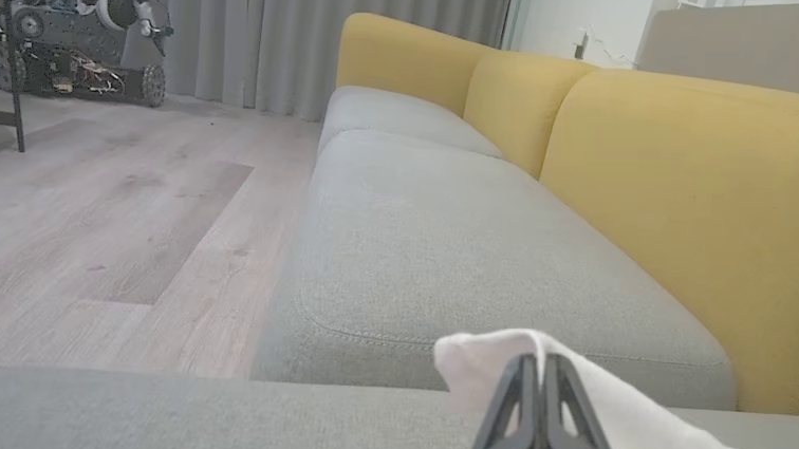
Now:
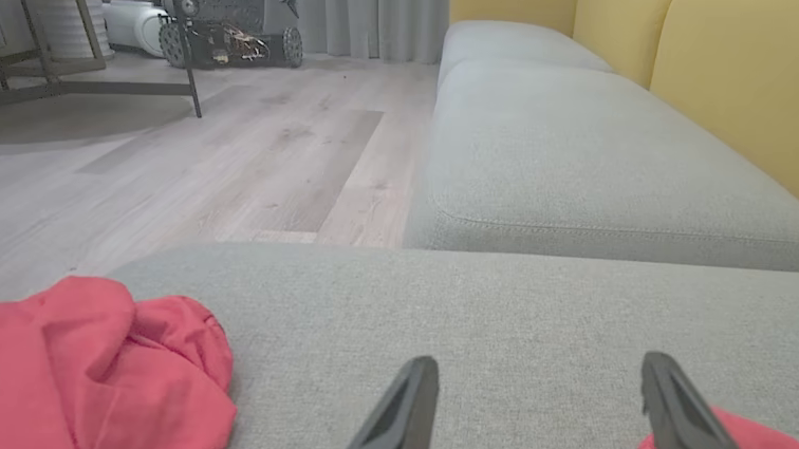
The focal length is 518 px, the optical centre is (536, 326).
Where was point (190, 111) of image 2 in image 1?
[11, 143]
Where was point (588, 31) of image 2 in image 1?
[479, 114]
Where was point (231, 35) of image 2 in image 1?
[80, 64]
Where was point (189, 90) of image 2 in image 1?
[13, 120]
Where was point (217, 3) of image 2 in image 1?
[67, 28]
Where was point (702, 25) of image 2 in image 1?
[594, 129]
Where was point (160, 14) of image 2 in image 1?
out of view
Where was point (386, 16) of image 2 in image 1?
[267, 68]
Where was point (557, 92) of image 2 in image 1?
[450, 178]
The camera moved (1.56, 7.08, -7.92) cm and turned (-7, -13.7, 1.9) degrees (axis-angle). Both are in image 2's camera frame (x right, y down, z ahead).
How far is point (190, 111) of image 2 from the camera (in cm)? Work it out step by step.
In image 1: (11, 143)
Lens distortion: too large to triangulate
Depth by eye ≈ 193.0 cm
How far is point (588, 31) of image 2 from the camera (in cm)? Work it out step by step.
In image 1: (479, 114)
Lens distortion: small
Corrected for the turn = (479, 114) rotated by (7, 13.7, -1.9) degrees = (595, 35)
Disparity in x = 595 - 588 = 7 px, too small to triangulate
Depth by eye ≈ 220.9 cm
